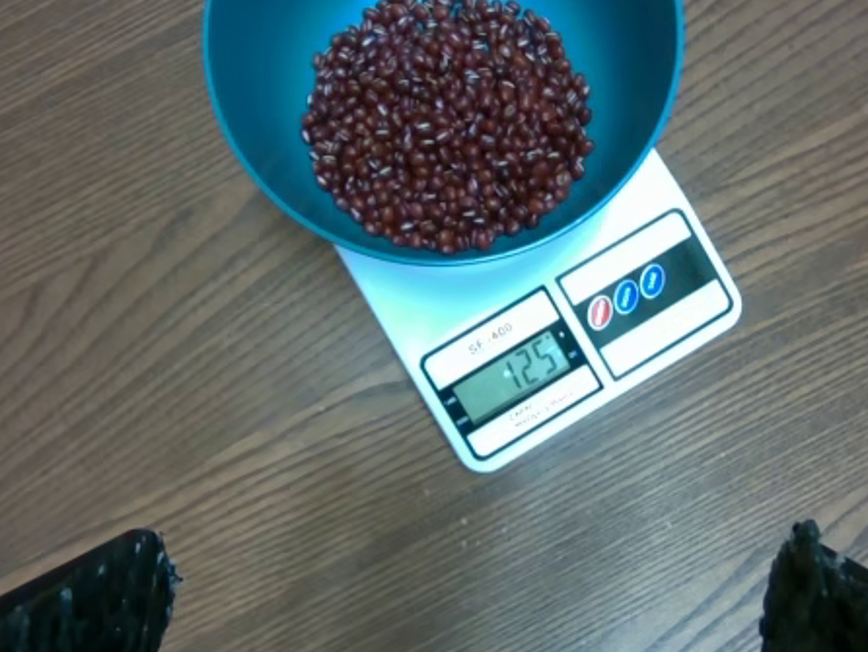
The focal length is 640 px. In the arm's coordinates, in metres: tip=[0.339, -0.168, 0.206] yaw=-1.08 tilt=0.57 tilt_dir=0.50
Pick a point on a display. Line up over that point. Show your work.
Display: pixel (516, 362)
Where the gripper would land: (477, 467)
Error right in the image ≈ 0.018 m
Error up in the image ≈ 0.048 m
Image right, in the arm's axes = (cos(yaw), sin(yaw)) = (cos(-1.08), sin(-1.08)) = (0.471, -0.882)
Image up, in the arm's axes = (-sin(yaw), cos(yaw)) = (0.882, 0.471)
Move = error right * image right + error up * image up = 0.018 * (0.471, -0.882) + 0.048 * (0.882, 0.471) = (0.051, 0.007) m
Goal = tip + move = (0.339, -0.168) + (0.051, 0.007) = (0.390, -0.161) m
Length of the move = sqrt(0.051^2 + 0.007^2) = 0.051 m
Lined up already (within 0.02 m)? 0.051 >= 0.02, so no
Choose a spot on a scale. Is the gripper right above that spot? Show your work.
Scale: pixel (565, 343)
Where the gripper would land: (477, 467)
Error right in the image ≈ 0.040 m
Error up in the image ≈ 0.058 m
Image right, in the arm's axes = (cos(yaw), sin(yaw)) = (cos(-1.08), sin(-1.08)) = (0.471, -0.882)
Image up, in the arm's axes = (-sin(yaw), cos(yaw)) = (0.882, 0.471)
Move = error right * image right + error up * image up = 0.040 * (0.471, -0.882) + 0.058 * (0.882, 0.471) = (0.070, -0.008) m
Goal = tip + move = (0.339, -0.168) + (0.070, -0.008) = (0.409, -0.176) m
Length of the move = sqrt(0.070^2 + (-0.008)^2) = 0.070 m
Lined up (within 0.02 m)? 0.070 >= 0.02, so no
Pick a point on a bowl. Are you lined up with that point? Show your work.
Bowl: pixel (250, 100)
Where the gripper would land: (477, 467)
Error right in the image ≈ -0.087 m
Error up in the image ≈ 0.141 m
Image right, in the arm's axes = (cos(yaw), sin(yaw)) = (cos(-1.08), sin(-1.08)) = (0.471, -0.882)
Image up, in the arm's axes = (-sin(yaw), cos(yaw)) = (0.882, 0.471)
Move = error right * image right + error up * image up = -0.087 * (0.471, -0.882) + 0.141 * (0.882, 0.471) = (0.083, 0.143) m
Goal = tip + move = (0.339, -0.168) + (0.083, 0.143) = (0.422, -0.025) m
Length of the move = sqrt(0.083^2 + 0.143^2) = 0.165 m
Lined up (within 0.02 m)? 0.165 >= 0.02, so no
